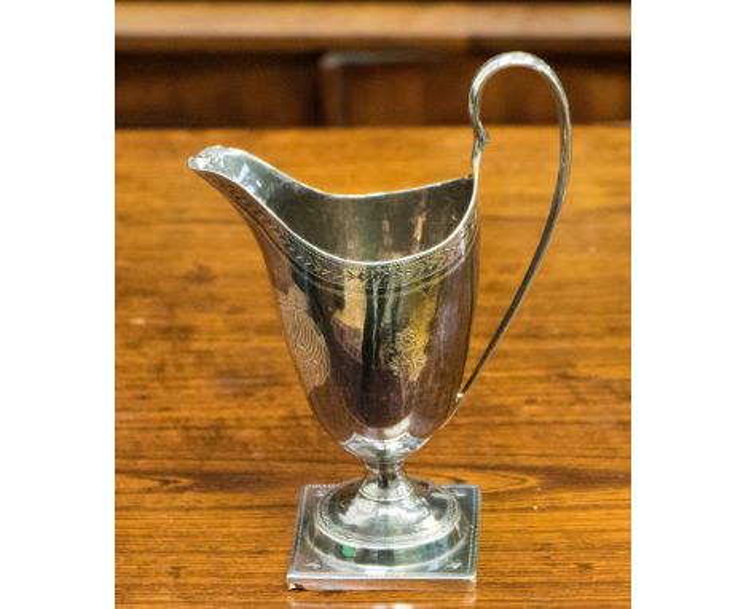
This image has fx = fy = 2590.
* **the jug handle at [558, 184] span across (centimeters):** 3
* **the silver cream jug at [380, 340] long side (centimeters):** 16
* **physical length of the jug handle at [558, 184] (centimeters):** 10
